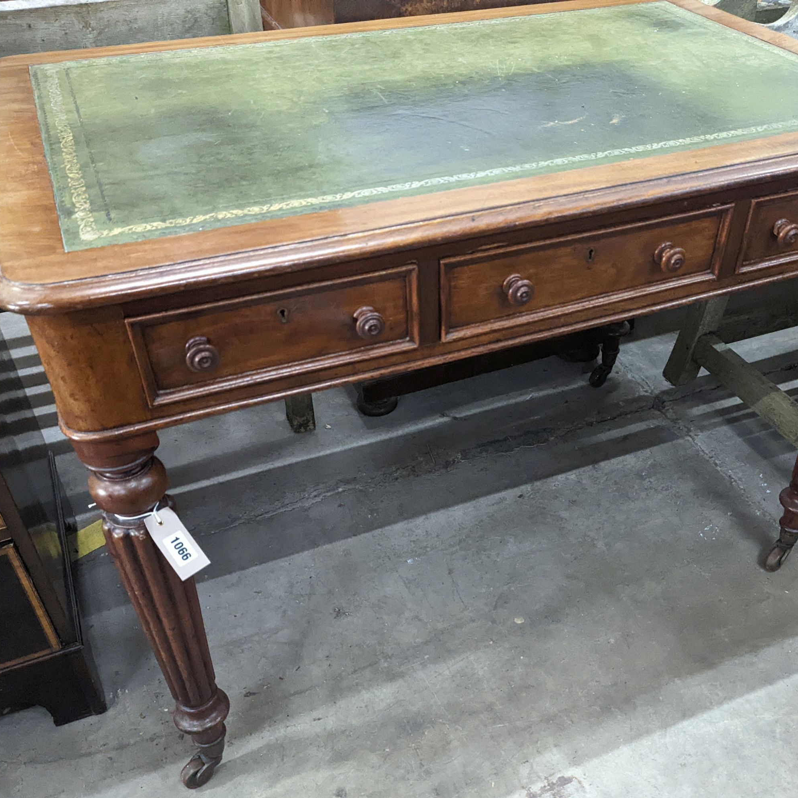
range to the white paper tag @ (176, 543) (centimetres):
135.3
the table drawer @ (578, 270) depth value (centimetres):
140.9
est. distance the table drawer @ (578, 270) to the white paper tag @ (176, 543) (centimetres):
62.6
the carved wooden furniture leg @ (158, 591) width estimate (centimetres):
8.8
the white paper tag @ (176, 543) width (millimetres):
42
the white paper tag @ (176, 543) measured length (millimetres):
92
